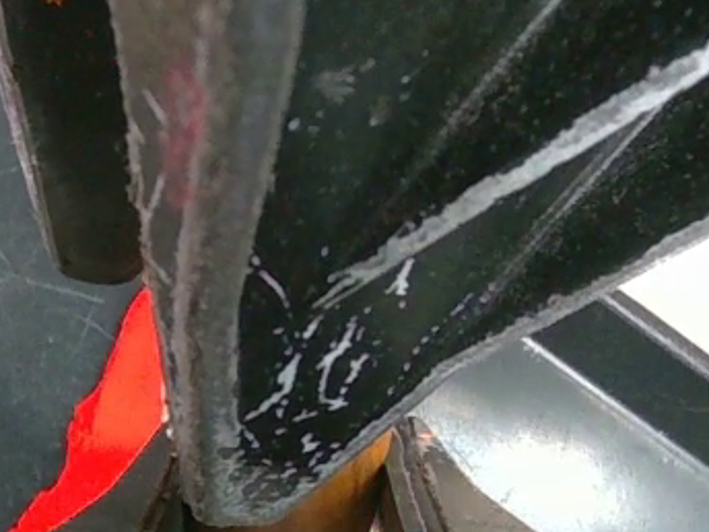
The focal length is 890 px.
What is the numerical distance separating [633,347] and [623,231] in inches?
6.31

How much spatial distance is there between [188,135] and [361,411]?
0.05 metres

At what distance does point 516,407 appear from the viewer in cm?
23.5

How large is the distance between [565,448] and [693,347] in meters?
0.04

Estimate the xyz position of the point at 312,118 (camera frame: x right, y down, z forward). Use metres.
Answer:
(-0.003, -0.009, 0.056)

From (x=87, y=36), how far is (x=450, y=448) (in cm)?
16.2

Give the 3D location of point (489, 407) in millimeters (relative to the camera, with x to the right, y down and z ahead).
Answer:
(35, 37, 233)

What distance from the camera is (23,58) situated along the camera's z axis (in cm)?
8.7

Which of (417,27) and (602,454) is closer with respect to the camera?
(417,27)

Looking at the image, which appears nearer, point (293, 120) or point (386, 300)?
point (293, 120)

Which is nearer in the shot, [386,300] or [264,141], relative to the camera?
[264,141]

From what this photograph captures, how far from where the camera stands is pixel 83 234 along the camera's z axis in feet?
0.35

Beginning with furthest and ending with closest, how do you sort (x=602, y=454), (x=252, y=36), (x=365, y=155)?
(x=602, y=454) > (x=365, y=155) > (x=252, y=36)

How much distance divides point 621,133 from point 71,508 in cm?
16.1

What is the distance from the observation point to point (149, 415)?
0.674 ft

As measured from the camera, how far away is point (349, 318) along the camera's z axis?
2.94 inches

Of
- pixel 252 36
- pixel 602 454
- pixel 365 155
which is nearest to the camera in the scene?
pixel 252 36

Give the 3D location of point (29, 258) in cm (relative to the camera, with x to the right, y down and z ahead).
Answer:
(-7.9, -0.2, 21.2)

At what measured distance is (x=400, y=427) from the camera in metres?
0.14

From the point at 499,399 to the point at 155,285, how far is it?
7.03 inches

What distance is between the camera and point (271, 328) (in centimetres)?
7.0

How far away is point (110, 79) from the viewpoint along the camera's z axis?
0.10 m

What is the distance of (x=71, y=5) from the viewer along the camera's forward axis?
87 mm
